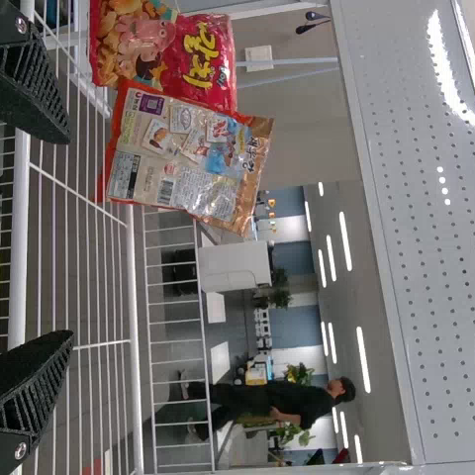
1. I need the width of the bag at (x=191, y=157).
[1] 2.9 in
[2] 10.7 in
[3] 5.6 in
[3] 5.6 in
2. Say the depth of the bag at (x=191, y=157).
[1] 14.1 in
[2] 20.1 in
[2] 20.1 in
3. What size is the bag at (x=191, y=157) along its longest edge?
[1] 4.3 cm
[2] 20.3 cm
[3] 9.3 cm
[2] 20.3 cm
